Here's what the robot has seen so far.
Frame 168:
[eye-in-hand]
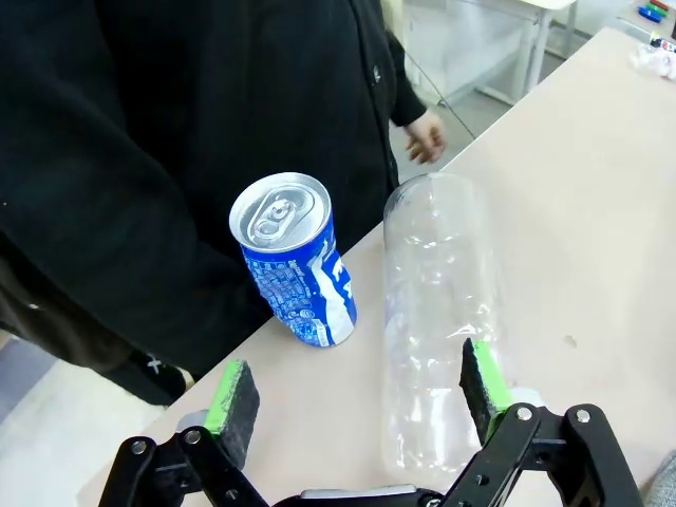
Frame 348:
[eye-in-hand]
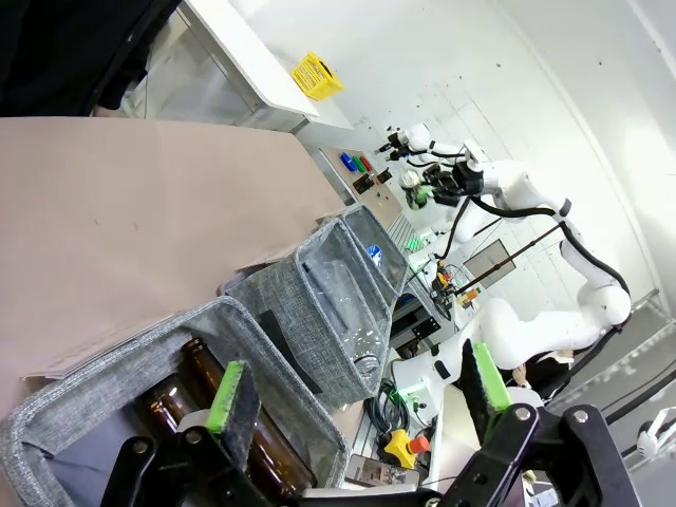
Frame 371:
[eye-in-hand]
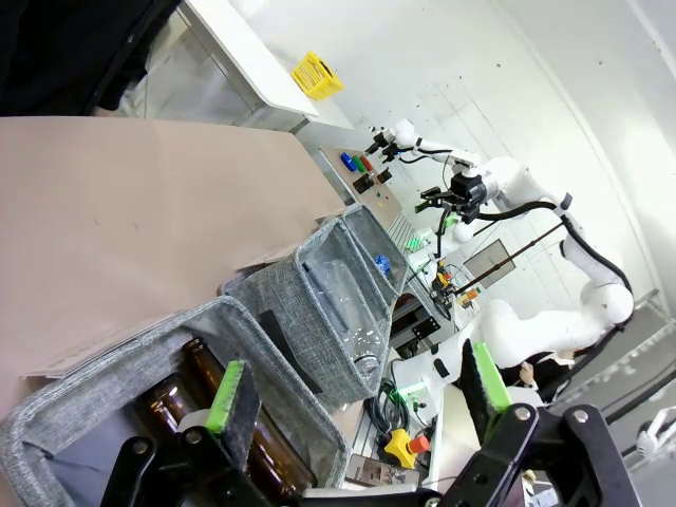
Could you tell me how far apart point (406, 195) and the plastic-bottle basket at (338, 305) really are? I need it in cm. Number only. 269.7
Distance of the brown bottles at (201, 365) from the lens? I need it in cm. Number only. 35.7
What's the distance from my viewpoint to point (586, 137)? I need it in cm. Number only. 269.6
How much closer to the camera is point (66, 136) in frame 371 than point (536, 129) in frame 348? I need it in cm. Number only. 244.9
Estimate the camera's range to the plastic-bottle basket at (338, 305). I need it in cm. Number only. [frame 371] 71.3
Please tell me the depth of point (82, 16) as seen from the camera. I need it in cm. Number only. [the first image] 14.2
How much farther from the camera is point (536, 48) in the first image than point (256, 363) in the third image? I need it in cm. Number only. 64.0
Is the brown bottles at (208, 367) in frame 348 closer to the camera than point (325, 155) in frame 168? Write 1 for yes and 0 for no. 0
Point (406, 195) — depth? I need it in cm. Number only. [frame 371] 326.8
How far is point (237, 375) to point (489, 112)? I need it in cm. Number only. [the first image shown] 197.1
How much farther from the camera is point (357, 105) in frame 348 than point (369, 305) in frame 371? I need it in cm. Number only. 244.2
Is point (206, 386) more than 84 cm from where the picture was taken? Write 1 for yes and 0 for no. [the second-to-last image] 0
